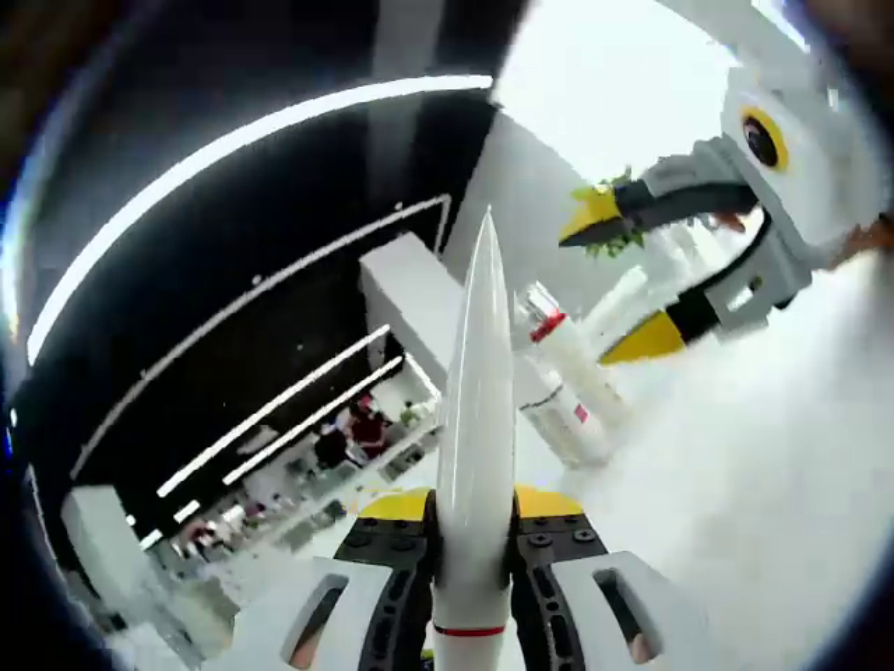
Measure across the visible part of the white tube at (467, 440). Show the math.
Real size ≈ 2.3 cm
Opposite edges: (443, 440), (513, 442)
Size in the image = √((513 − 443)² + (442 − 440)²) = 70 px
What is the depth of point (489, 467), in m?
0.087
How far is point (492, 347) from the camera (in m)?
0.106
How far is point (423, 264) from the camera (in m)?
3.039
